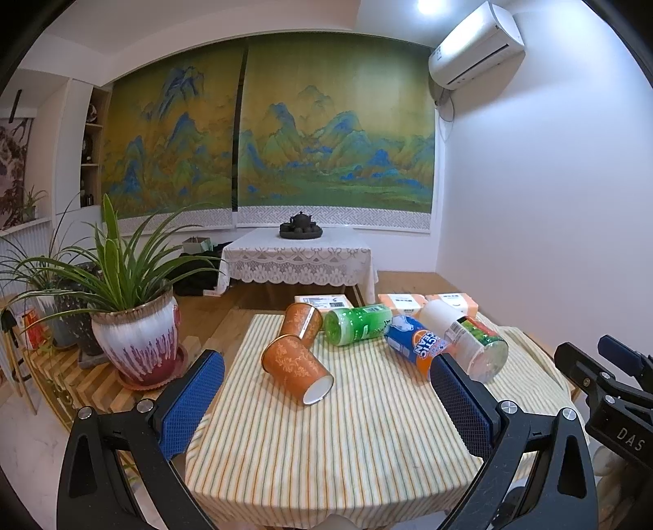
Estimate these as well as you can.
Query: In this picture, how far from the camera is pixel (328,156)?
Result: 1.65 m
Query: What depth does the camera see pixel (141,217) at?
Result: 1.68 m
Query: How far does the camera sit from pixel (192,378)?
Result: 0.08 m
